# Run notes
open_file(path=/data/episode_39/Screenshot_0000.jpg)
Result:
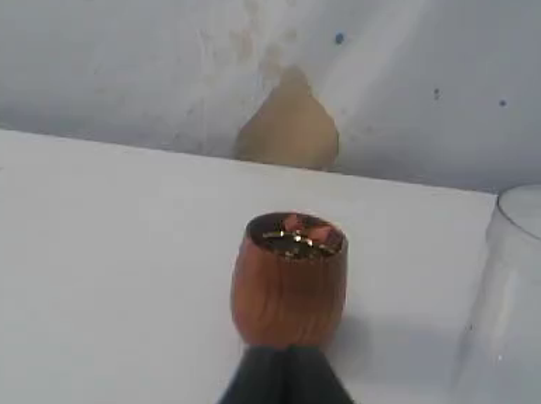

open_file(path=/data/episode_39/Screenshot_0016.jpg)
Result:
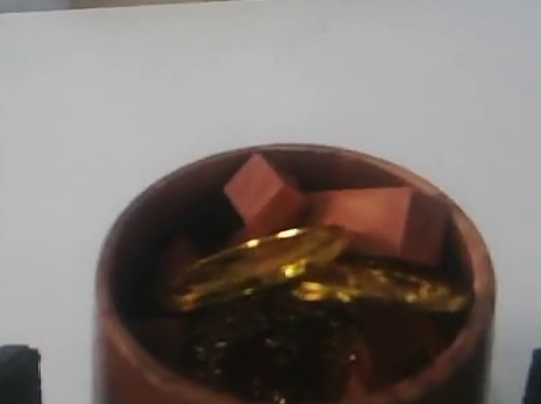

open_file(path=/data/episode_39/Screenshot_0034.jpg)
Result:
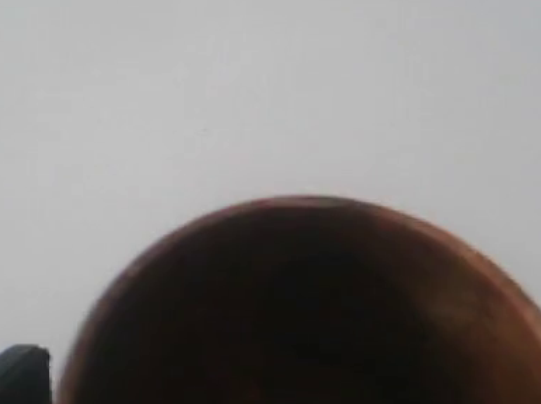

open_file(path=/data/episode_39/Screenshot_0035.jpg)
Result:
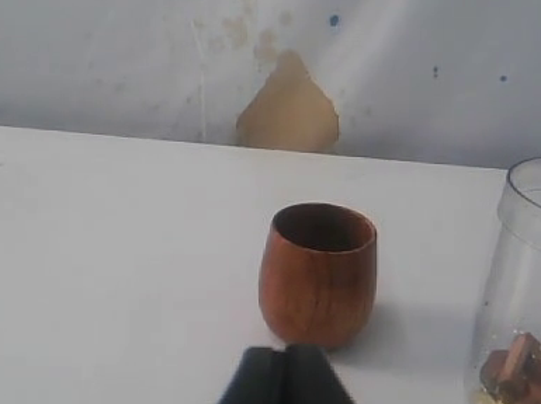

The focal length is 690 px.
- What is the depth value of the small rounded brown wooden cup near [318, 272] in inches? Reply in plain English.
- It's about 15.7 inches away.
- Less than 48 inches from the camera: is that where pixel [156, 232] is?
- Yes.
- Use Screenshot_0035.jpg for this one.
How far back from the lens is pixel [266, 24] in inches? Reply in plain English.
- 28.3 inches.
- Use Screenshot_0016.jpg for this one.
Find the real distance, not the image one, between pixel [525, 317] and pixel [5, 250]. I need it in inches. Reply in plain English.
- Close to 6.7 inches.
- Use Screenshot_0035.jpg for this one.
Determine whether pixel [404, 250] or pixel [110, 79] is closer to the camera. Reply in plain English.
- I'd say pixel [404, 250].
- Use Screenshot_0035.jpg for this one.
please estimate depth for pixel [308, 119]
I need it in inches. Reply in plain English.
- Close to 30.0 inches.
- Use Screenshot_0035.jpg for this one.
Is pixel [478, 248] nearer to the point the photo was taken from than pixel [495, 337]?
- No.
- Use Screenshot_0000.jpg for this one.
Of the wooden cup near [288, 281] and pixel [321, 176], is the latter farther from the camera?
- Yes.
